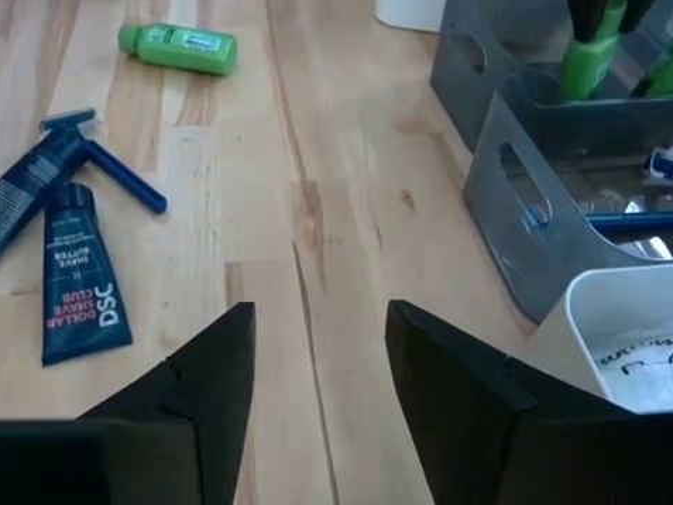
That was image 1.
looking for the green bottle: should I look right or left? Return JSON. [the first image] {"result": "left"}
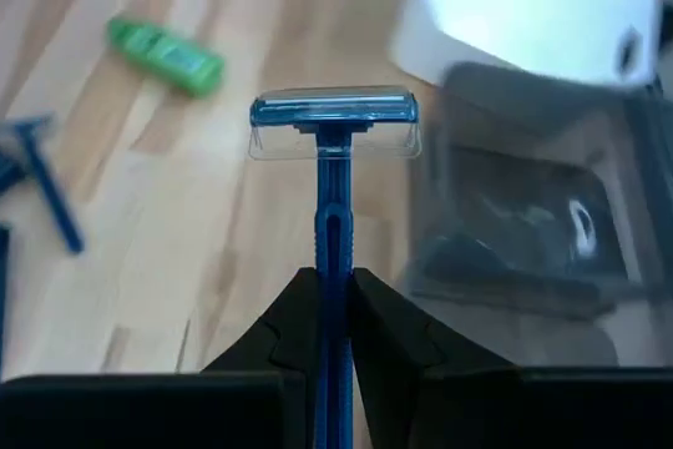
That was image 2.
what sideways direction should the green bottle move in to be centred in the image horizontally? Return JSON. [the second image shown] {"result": "right"}
